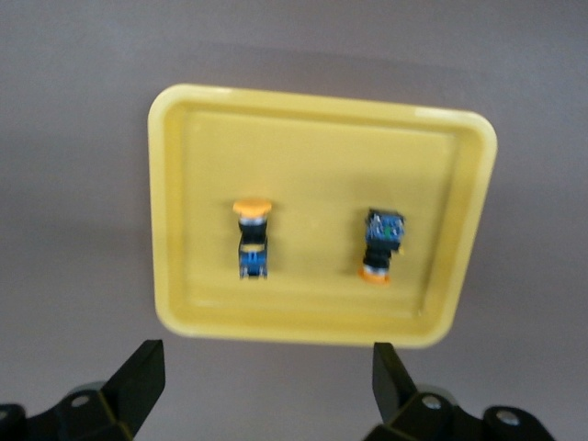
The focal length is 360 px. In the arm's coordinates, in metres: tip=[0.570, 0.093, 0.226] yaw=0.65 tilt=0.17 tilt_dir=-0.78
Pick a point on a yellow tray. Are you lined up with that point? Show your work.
Yellow tray: pixel (327, 158)
Spot straight below the gripper: (278, 217)
Gap right in the picture ≈ 0.052 m
Gap up in the picture ≈ 0.062 m
Picture right, in the arm's axes = (cos(yaw), sin(yaw)) = (cos(0.65), sin(0.65)) = (0.796, 0.605)
Picture up, in the arm's axes = (-sin(yaw), cos(yaw)) = (-0.605, 0.796)
Move = gap right × picture right + gap up × picture up = 0.052 × (0.796, 0.605) + 0.062 × (-0.605, 0.796) = (0.004, 0.081) m
Target = tip + move = (0.570, 0.093) + (0.004, 0.081) = (0.574, 0.174) m
Length of the move = √(0.004² + 0.081²) = 0.081 m
Lined up (within 0.02 m)? 0.081 ≥ 0.02, so no
